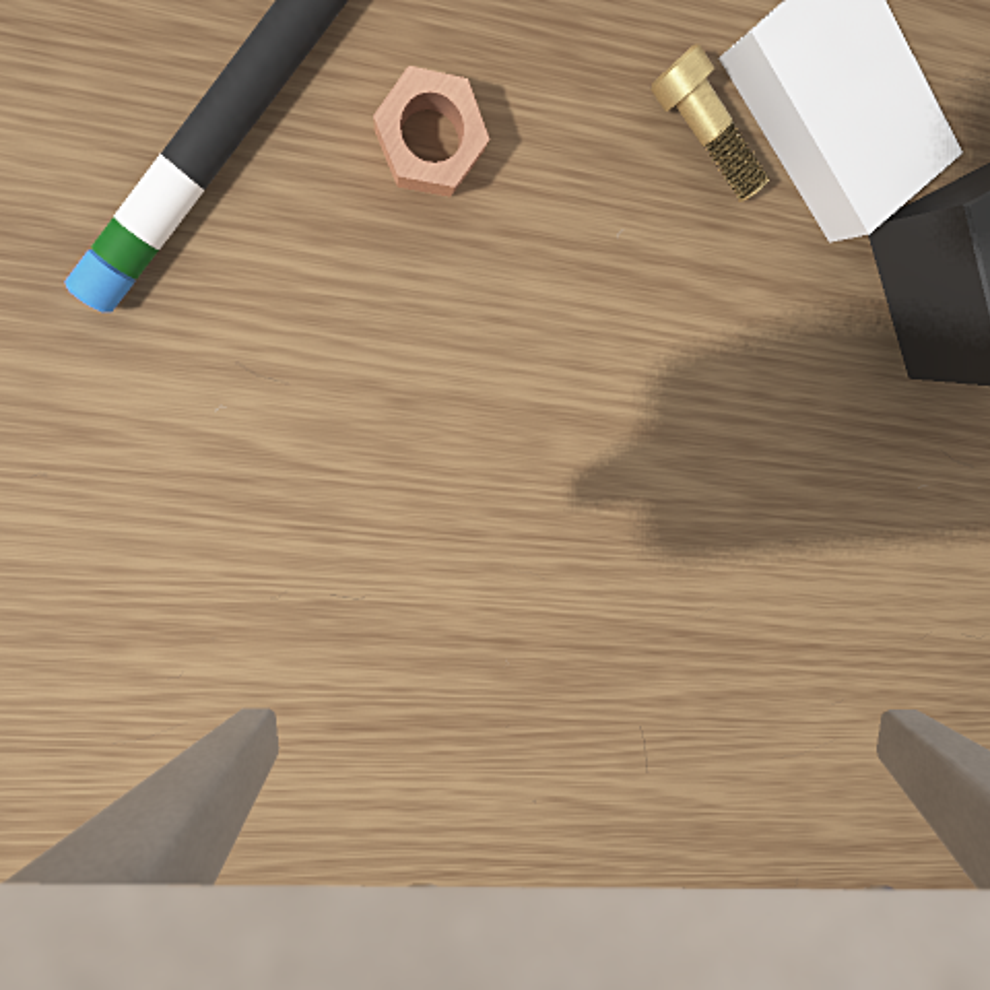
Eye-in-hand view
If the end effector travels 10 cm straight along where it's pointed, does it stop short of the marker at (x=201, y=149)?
Nope
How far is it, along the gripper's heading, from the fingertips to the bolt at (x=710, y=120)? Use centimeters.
Around 10.4 cm
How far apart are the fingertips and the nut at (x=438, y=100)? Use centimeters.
Around 15.7 cm
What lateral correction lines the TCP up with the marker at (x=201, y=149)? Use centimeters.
Left: 8.8 cm
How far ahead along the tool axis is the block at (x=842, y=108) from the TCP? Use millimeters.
Around 105 mm
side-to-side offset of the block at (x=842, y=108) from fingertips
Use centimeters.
Right: 7.9 cm
